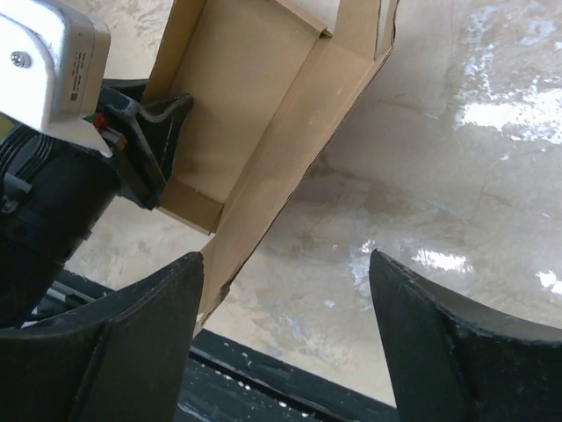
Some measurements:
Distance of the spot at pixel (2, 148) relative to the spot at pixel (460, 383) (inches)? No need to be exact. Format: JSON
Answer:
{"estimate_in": 9}
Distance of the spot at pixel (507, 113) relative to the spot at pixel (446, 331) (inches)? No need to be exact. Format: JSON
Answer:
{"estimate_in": 8}
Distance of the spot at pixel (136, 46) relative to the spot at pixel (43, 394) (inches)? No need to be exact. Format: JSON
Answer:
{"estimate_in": 16}
